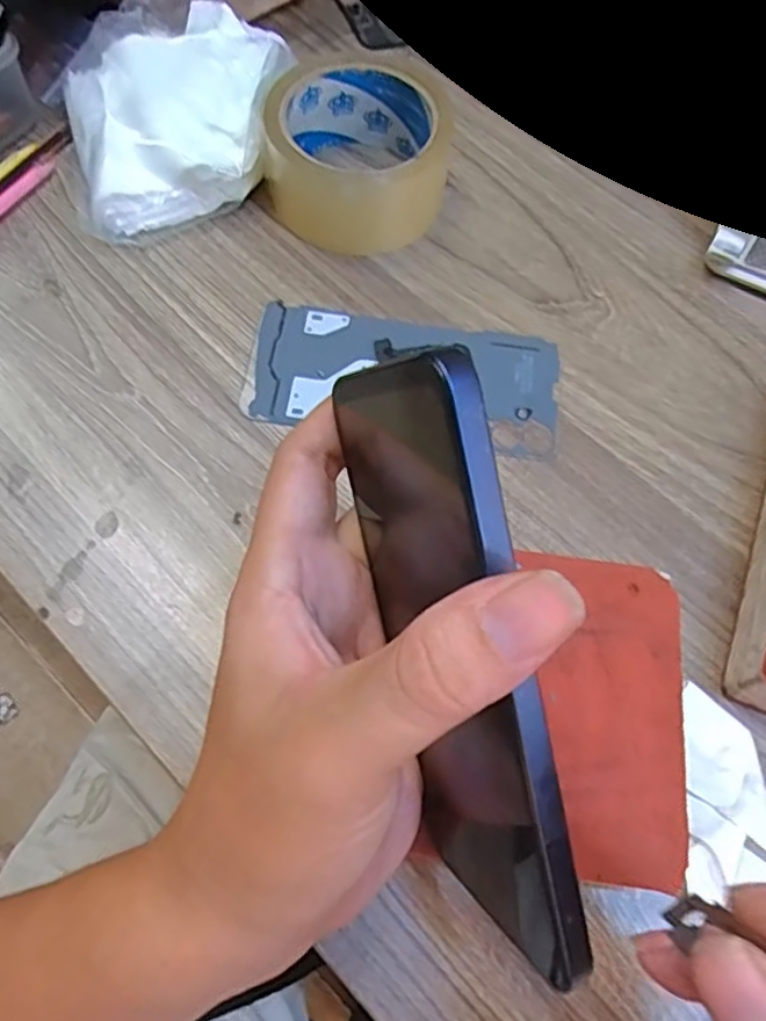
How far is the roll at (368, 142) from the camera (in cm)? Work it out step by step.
Edge pixels: (356, 52), (356, 255)
True size across the view ≈ 11.0 cm
Apparent size = 255 - 52 = 203 px
Focal length ≈ 730 px
Depth = focal length × true size / apparent size = 730 × 11.0 / 203 = 39.6 cm
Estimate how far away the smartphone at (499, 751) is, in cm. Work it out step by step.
Edge pixels: (429, 347), (560, 993)
True size across the view ≈ 18.2 cm
Apparent size = √((560 - 429)² + (993 - 347)²) = 659 px
Depth = focal length × true size / apparent size = 730 × 18.2 / 659 = 20.2 cm
